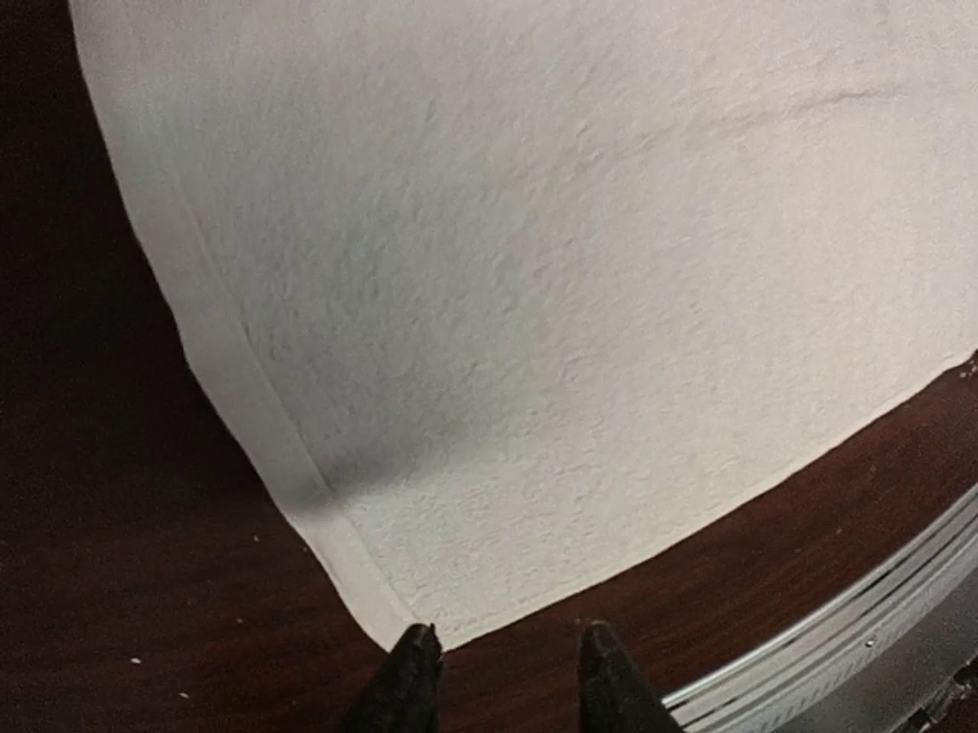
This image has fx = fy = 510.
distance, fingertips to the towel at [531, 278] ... 82 mm
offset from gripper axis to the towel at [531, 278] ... right 5 mm / up 60 mm
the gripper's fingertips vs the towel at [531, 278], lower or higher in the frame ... lower
